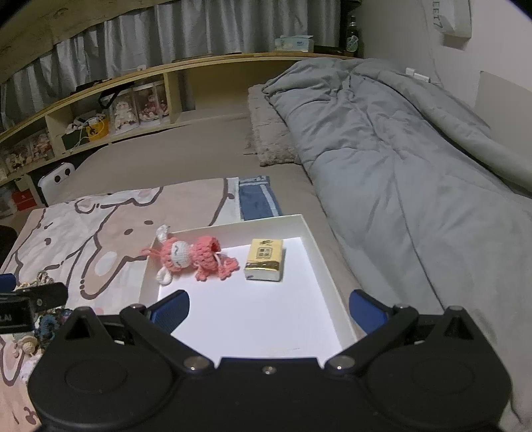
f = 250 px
[INFO] farther of the yellow tissue pack seen at 264,261 and the rumpled grey duvet seen at 399,150: rumpled grey duvet
[INFO] width of the yellow tissue pack seen at 264,261 in scene (mm): 57
[INFO] dist the shallow white box tray seen at 294,310 to the pink crocheted bunny seen at 190,258 (mm): 180
[INFO] the pink crocheted bunny seen at 190,258 range from camera (mm): 375
[INFO] the shallow white box tray seen at 294,310 depth (mm): 334
